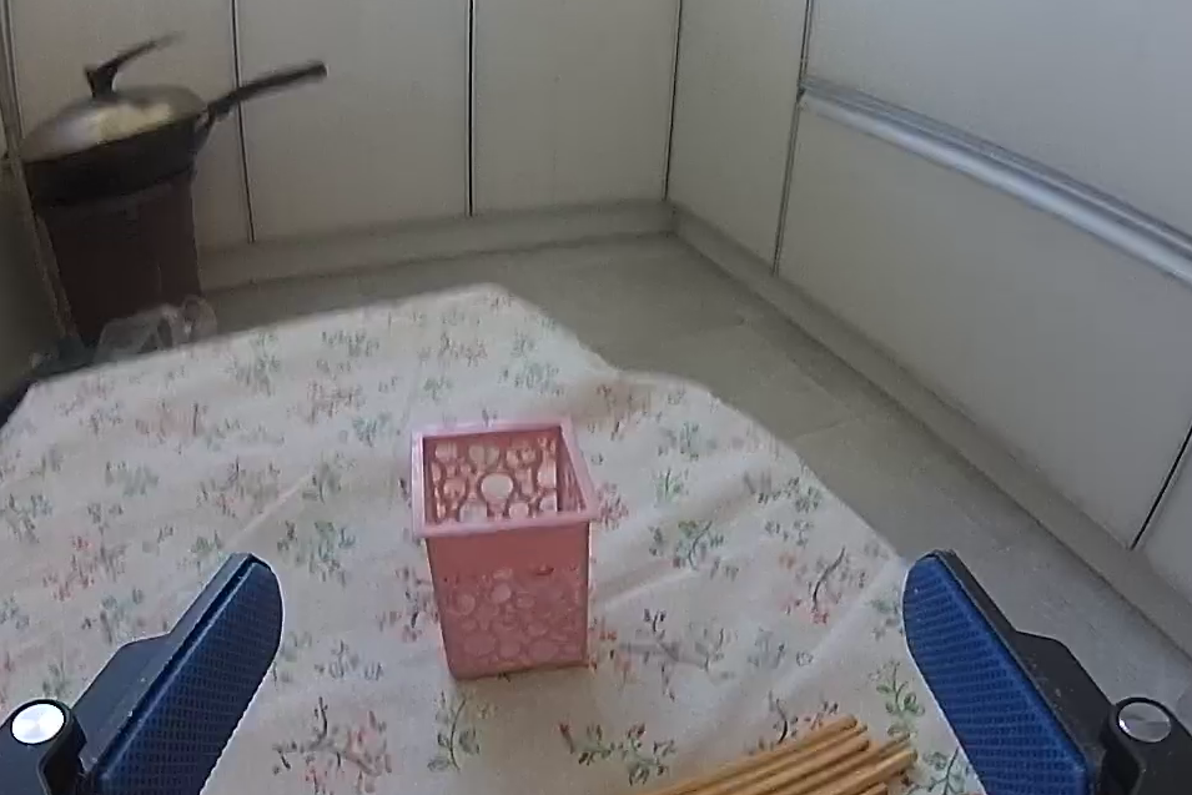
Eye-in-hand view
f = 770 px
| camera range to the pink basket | 32.5 centimeters. |
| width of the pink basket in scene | 6.8 centimeters. |
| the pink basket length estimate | 11.9 centimeters. |
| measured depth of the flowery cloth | 39.5 centimeters. |
